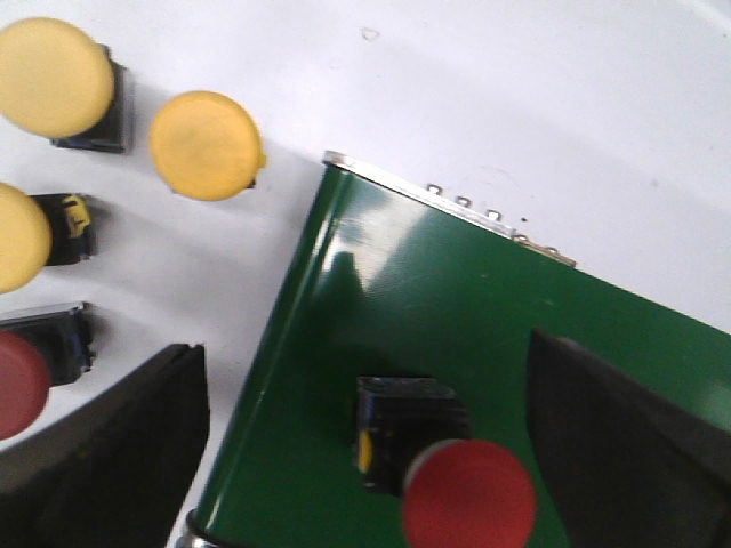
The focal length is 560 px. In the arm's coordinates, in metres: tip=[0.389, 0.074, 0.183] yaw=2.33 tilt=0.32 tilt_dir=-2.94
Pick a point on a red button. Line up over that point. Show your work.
Red button: pixel (24, 371)
Where the gripper would land: (364, 410)
Offset right in the picture ~ -0.096 m
Offset up in the picture ~ -0.017 m (as if seen from straight overhead; perspective puts the point's pixel above the landing spot)
Picture right, in the arm's axes = (cos(yaw), sin(yaw)) = (cos(2.33), sin(2.33)) = (-0.688, 0.725)
Picture up, in the arm's axes = (-sin(yaw), cos(yaw)) = (-0.725, -0.688)
Move = offset right * picture right + offset up * picture up = -0.096 * (-0.688, 0.725) + (-0.017) * (-0.725, -0.688) = (0.078, -0.058) m
Goal = tip + move = (0.389, 0.074) + (0.078, -0.058) = (0.467, 0.016) m
Length of the move = sqrt(0.078**2 + (-0.058)**2) = 0.097 m
Already lined up (within 0.02 m)? 0.097 >= 0.02, so no
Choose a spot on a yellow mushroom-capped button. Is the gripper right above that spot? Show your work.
Yellow mushroom-capped button: pixel (26, 228)
Where the gripper would land: (364, 410)
Offset right in the picture ~ -0.096 m
Offset up in the picture ~ 0.030 m
Picture right, in the arm's axes = (cos(yaw), sin(yaw)) = (cos(2.33), sin(2.33)) = (-0.688, 0.725)
Picture up, in the arm's axes = (-sin(yaw), cos(yaw)) = (-0.725, -0.688)
Move = offset right * picture right + offset up * picture up = -0.096 * (-0.688, 0.725) + 0.030 * (-0.725, -0.688) = (0.044, -0.090) m
Goal = tip + move = (0.389, 0.074) + (0.044, -0.090) = (0.433, -0.016) m
Length of the move = sqrt(0.044**2 + (-0.090)**2) = 0.100 m
Lined up (within 0.02 m)? 0.100 >= 0.02, so no
